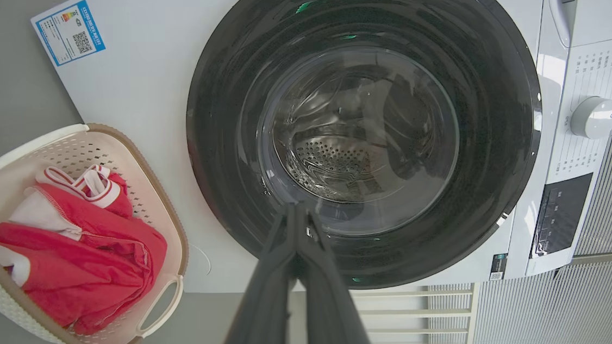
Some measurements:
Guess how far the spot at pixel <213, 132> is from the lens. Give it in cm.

34.8

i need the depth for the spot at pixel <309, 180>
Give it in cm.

43.8

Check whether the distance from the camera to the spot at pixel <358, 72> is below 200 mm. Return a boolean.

False

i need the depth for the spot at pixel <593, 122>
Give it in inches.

12.1

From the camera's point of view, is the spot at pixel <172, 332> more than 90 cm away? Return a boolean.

False

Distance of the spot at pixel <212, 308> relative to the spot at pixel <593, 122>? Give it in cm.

83.2

